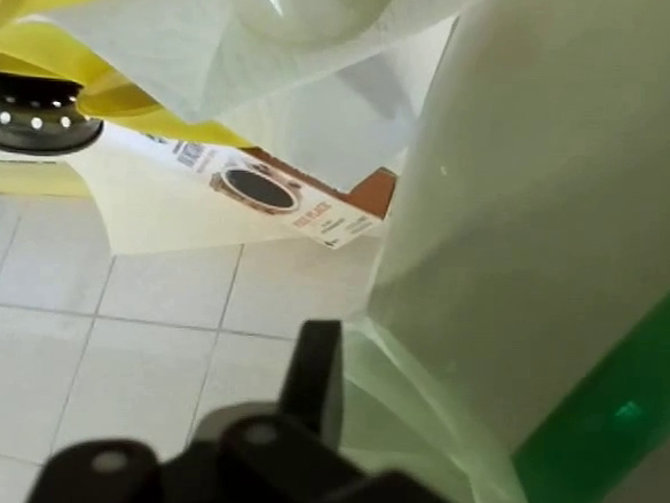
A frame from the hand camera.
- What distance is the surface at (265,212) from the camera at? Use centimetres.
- 54cm
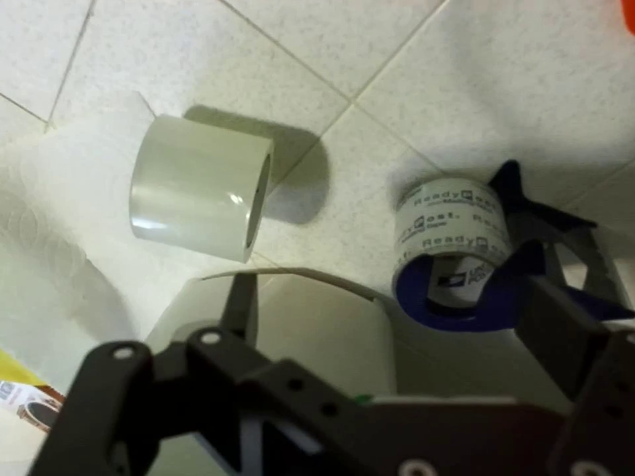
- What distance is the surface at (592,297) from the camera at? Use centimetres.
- 20cm
